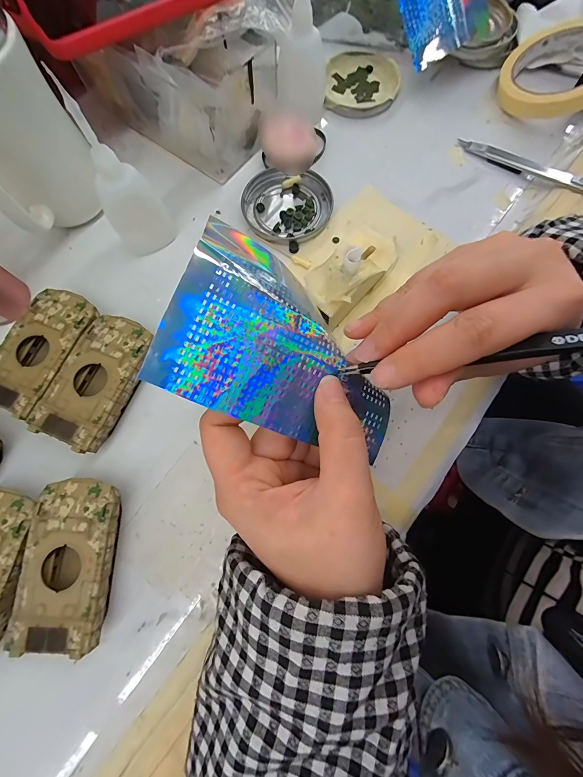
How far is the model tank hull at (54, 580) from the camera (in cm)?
21.4
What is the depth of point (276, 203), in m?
0.293
